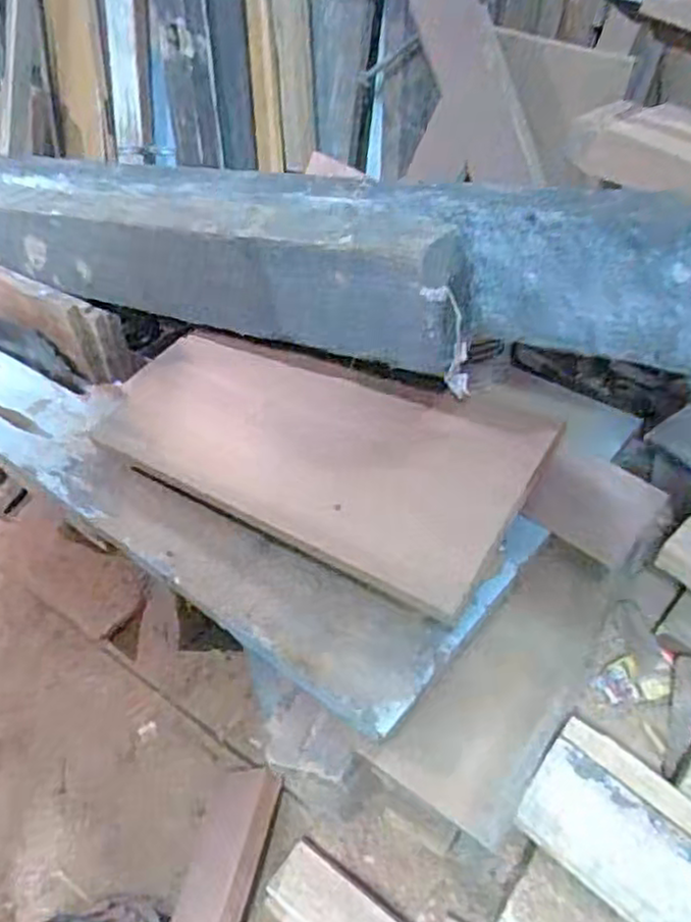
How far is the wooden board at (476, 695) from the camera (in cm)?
67.2
